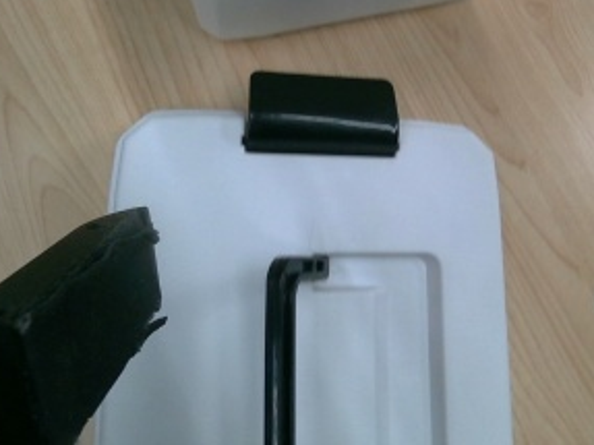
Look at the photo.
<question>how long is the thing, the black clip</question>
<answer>6.7 centimetres.</answer>
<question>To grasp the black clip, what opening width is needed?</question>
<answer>3.6 centimetres.</answer>
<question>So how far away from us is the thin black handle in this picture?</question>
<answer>18.3 centimetres.</answer>
